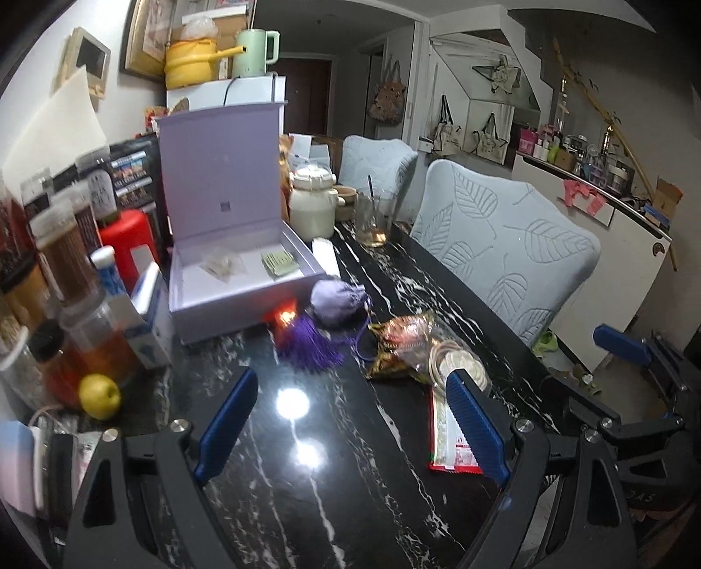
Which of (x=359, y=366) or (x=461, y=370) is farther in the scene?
(x=359, y=366)

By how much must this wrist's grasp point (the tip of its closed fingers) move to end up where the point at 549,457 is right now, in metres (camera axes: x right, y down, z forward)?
(0.059, 0.013, -0.079)

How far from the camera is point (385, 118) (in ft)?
6.464

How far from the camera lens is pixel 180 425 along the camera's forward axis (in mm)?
67

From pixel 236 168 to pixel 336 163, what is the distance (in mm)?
745

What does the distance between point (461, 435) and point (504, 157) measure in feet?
9.379

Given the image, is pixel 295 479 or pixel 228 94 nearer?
pixel 295 479

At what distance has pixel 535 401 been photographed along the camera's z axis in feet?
0.908

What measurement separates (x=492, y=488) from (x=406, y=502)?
9.4 cm

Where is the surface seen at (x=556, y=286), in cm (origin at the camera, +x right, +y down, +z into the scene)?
(35.3, -1.8, 35.9)

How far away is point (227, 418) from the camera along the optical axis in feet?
0.264

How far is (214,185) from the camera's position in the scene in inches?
16.33

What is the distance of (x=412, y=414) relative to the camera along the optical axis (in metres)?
0.269

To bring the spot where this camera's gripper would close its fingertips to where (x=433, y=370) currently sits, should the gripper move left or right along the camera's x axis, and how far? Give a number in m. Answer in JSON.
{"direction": "right", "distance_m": 0.093}

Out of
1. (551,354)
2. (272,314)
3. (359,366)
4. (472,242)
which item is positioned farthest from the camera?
(551,354)

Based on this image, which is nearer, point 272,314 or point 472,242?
point 272,314

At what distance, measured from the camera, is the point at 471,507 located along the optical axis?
179 millimetres

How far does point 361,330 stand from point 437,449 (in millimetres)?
191

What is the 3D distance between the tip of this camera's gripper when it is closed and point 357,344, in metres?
0.218

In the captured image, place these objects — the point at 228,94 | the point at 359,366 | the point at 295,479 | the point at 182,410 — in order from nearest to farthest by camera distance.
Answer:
the point at 295,479 < the point at 182,410 < the point at 359,366 < the point at 228,94

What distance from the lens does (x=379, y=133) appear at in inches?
90.25

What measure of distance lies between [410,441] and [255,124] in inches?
21.07

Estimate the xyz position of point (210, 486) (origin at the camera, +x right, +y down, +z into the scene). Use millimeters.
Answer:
(-130, 178, 180)

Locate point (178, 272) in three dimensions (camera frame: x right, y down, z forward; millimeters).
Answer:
(-293, -42, 397)

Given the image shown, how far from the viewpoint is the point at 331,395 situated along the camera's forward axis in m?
0.284

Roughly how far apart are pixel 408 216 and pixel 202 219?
1.925 metres

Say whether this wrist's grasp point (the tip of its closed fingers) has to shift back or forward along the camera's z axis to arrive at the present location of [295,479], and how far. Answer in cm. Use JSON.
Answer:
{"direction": "forward", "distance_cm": 7.3}
